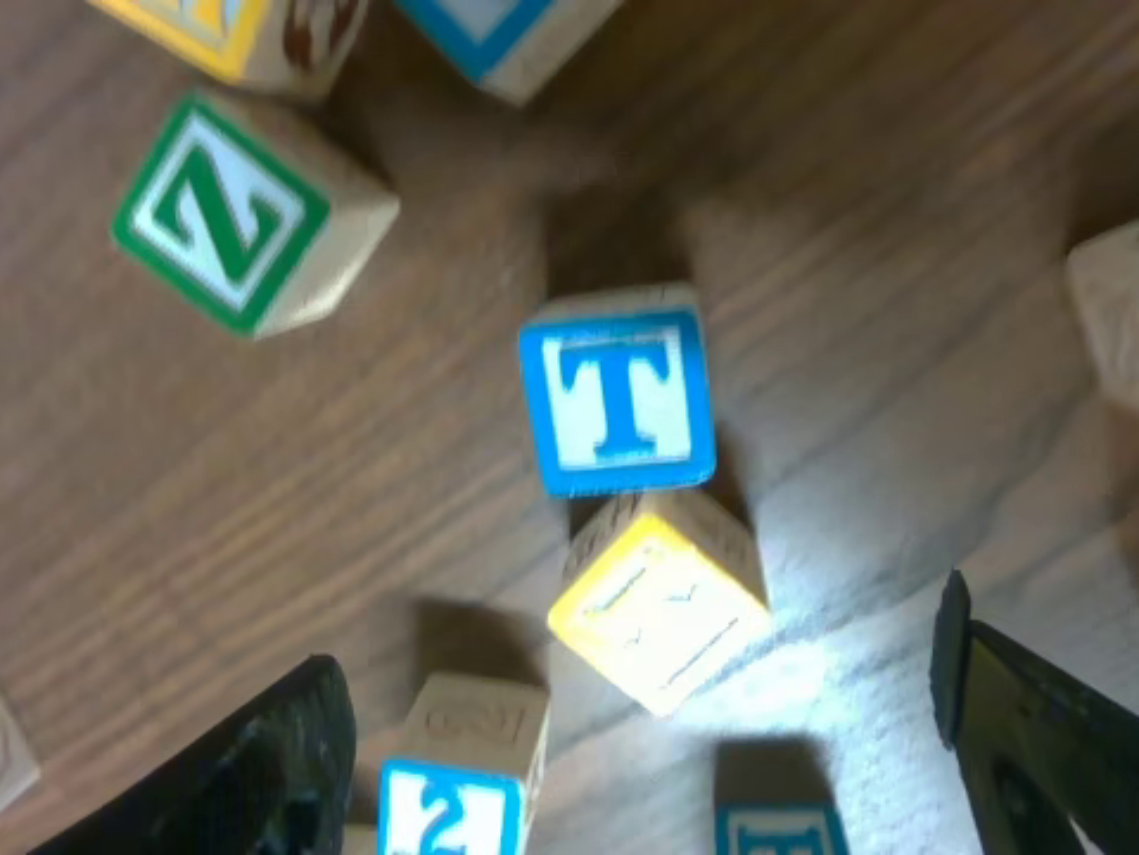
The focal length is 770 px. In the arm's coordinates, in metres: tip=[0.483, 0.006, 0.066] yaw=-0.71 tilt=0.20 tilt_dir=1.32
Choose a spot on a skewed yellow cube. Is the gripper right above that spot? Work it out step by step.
Skewed yellow cube: at (658, 602)
Where the gripper would land: (648, 561)
Gap right in the picture ~ 0.002 m
Gap up in the picture ~ -0.008 m
Picture right, in the arm's axes = (cos(yaw), sin(yaw)) = (cos(-0.71), sin(-0.71)) = (0.758, -0.652)
Picture up, in the arm's axes = (-sin(yaw), cos(yaw)) = (0.652, 0.758)
Move = gap right * picture right + gap up * picture up = 0.002 * (0.758, -0.652) + (-0.008) * (0.652, 0.758) = (-0.004, -0.007) m
New position = tip + move = (0.483, 0.006) + (-0.004, -0.007) = (0.479, -0.001) m
Distance to move = sqrt((-0.004)**2 + (-0.007)**2) = 0.008 m
Lined up (within 0.02 m)? 0.008 < 0.02, so yes
